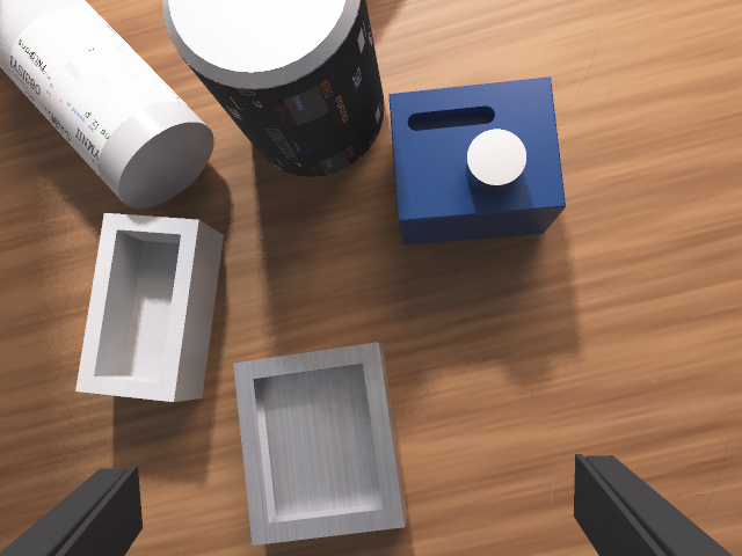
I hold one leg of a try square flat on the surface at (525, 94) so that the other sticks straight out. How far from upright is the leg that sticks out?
0 deg
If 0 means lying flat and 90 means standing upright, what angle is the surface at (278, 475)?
0 deg
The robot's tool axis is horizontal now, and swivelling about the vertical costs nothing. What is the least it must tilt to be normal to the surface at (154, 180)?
0 deg
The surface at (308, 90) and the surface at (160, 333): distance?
0.153 m
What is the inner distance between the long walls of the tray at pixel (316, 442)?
0.053 m
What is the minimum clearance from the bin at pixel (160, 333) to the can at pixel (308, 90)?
0.045 m
